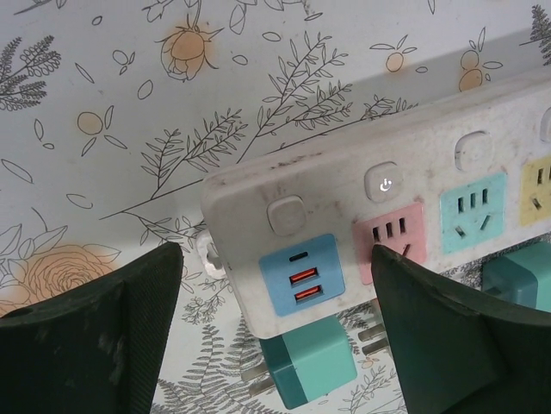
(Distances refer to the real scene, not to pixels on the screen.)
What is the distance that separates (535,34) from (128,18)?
0.184 metres

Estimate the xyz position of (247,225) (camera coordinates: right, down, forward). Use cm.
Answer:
(-1.0, 0.7, 13.2)

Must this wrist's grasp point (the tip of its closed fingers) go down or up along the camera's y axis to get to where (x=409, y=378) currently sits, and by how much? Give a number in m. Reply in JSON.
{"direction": "down", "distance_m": 0.035}

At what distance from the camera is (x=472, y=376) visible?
7.1 cm

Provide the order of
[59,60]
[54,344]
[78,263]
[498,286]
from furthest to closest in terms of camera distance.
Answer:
[498,286], [78,263], [59,60], [54,344]

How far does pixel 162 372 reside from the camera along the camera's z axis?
189mm

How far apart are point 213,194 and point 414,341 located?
0.276 ft

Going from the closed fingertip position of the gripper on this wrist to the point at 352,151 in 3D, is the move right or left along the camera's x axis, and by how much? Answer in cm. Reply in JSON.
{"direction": "right", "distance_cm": 3.0}

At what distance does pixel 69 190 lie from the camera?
14.1 centimetres

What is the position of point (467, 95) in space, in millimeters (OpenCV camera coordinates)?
(89, -51, 151)

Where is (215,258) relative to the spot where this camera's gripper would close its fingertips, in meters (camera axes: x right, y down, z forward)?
(-0.030, 0.006, 0.019)

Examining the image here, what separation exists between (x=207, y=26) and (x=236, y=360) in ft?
0.570

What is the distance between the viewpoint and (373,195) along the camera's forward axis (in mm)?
139

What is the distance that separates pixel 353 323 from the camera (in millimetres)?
207

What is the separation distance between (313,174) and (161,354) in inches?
3.48

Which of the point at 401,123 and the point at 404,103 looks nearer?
the point at 401,123

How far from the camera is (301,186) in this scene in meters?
0.131

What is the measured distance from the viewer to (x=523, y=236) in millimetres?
169

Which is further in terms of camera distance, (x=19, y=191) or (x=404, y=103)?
(x=404, y=103)

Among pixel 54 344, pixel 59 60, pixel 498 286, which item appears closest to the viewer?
pixel 54 344

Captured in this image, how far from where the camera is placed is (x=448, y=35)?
152 mm

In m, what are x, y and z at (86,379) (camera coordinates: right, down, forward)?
(-0.042, 0.039, 0.076)

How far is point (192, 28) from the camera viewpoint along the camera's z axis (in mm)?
129

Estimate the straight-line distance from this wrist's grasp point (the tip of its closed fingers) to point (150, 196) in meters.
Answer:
0.061

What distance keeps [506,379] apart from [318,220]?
0.085 metres

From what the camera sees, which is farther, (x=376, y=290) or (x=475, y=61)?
(x=475, y=61)

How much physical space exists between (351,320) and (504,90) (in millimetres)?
144
